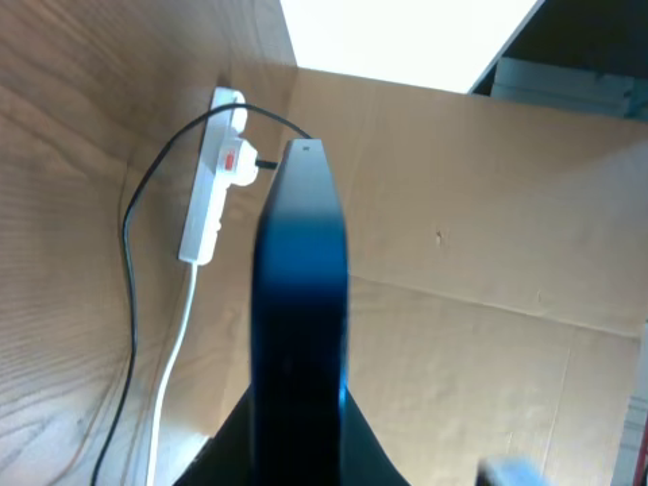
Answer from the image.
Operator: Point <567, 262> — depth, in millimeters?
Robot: 894 mm
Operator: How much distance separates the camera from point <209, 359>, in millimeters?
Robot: 769 mm
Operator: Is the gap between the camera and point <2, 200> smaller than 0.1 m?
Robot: no
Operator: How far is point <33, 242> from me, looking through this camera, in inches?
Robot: 10.3 in
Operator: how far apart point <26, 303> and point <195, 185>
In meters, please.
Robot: 0.262 m
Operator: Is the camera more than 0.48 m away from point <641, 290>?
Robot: yes
